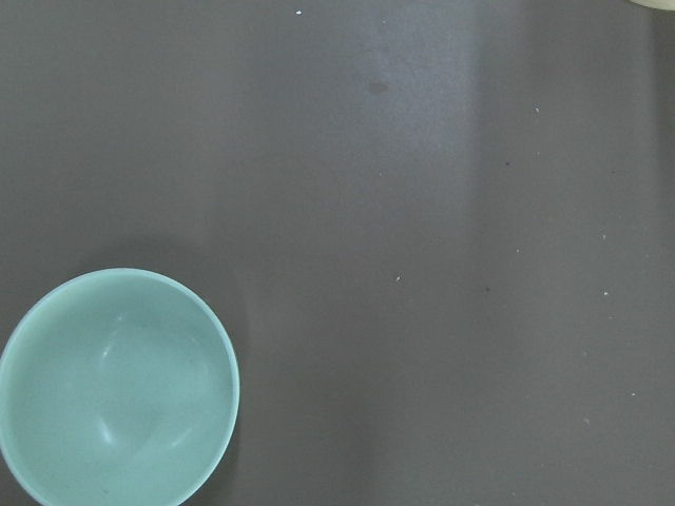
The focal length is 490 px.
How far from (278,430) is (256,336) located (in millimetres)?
61

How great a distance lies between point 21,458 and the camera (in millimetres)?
263

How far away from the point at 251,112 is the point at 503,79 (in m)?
0.177

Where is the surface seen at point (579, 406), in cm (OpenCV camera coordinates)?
(15.1, 9.8, 30.7)

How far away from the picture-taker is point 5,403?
266 mm

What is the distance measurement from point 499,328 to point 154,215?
242 millimetres

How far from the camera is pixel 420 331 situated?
31.7 cm

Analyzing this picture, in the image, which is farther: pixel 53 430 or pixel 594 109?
pixel 594 109

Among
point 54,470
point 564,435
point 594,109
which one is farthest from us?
point 594,109

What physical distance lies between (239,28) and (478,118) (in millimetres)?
181

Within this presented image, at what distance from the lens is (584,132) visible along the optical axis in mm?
332

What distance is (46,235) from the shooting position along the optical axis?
33.4 centimetres

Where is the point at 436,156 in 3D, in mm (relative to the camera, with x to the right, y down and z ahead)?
(66, -65, 333)

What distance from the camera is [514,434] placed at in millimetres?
305

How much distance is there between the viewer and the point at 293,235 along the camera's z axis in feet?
1.078

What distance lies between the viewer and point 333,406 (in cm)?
31.2

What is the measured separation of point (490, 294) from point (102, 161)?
28.0 centimetres

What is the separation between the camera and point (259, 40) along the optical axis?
350 millimetres

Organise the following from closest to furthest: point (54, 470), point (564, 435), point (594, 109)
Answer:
point (54, 470) < point (564, 435) < point (594, 109)

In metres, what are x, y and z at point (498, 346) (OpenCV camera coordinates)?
(0.103, 0.061, 0.314)

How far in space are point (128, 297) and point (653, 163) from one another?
13.80 inches

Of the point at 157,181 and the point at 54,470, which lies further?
the point at 157,181

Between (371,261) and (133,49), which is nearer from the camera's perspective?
(371,261)
